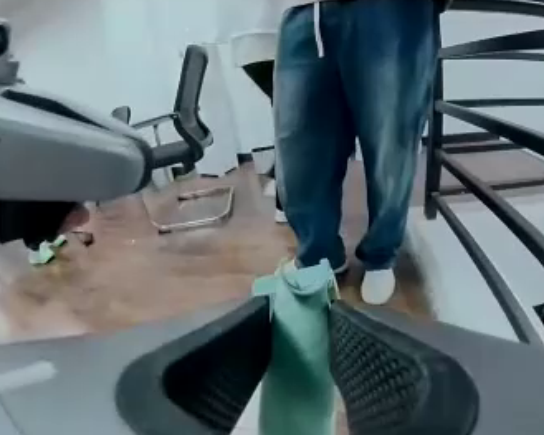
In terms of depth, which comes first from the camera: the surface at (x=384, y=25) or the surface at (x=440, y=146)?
surface at (x=384, y=25)

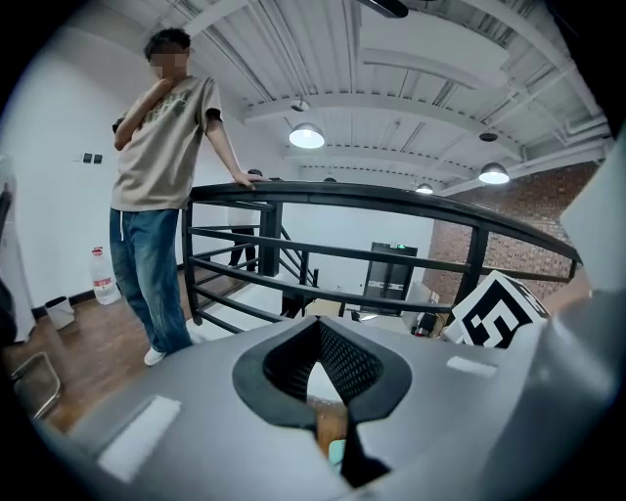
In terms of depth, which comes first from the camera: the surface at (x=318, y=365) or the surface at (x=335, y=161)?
surface at (x=318, y=365)

